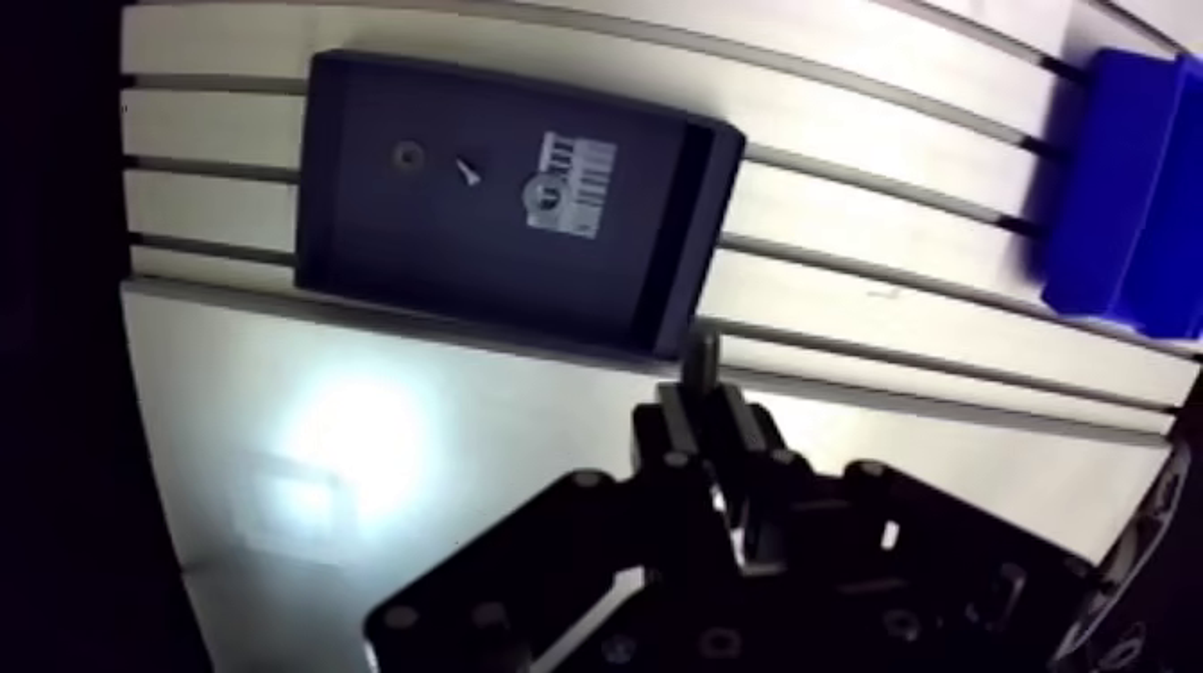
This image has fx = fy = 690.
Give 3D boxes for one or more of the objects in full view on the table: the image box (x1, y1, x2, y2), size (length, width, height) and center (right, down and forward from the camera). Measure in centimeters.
- dark gray tray: [295, 52, 745, 358]; [20.7, 13.2, 2.6]; [-4.8, -6.5, 33.5] cm

